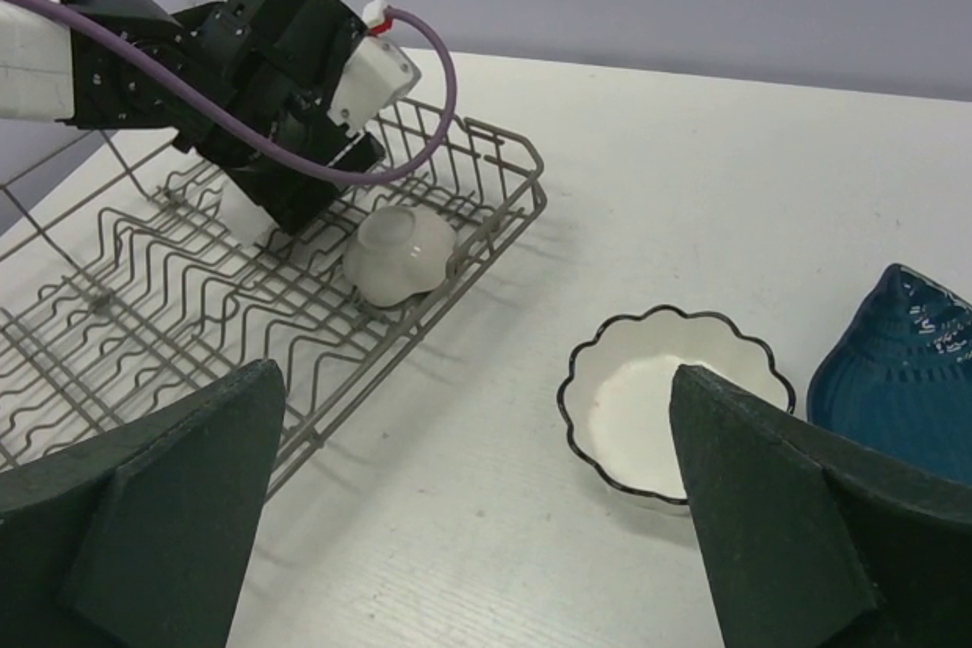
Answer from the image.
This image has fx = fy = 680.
### For the next grasp on the dark blue dish at 935,388, shift left or shift right? Return JSON.
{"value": "right"}

### In the direction the gripper is pointing, how far off is the scalloped bowl at 624,364? In cm, please. Return JSON.
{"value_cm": 18.6}

### find the forward offset of the dark blue dish at 935,388 from the fingertips along the gripper's axis
In cm, please. Return JSON.
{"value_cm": 14.4}

### Quick one: is the scalloped bowl at 624,364 leftward of the tool tip? Return JSON.
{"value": false}

